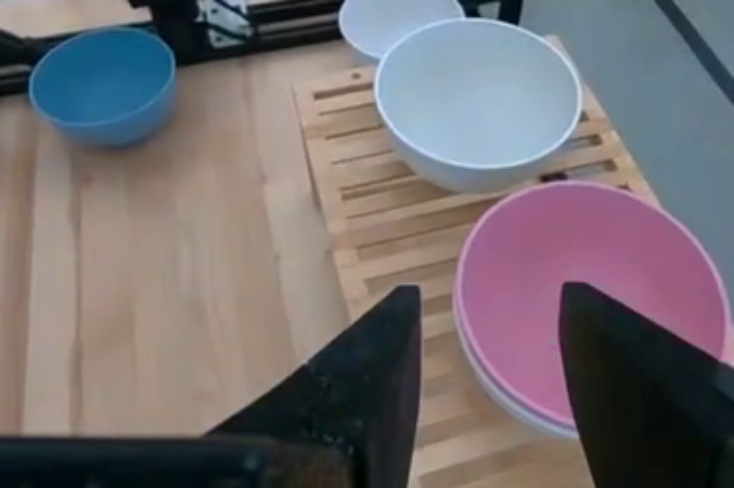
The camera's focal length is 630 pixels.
**Question:** What is the separation between the fingertips and the white bowl at x=504, y=401? Roughly is fine.
**Answer:** Around 23 cm.

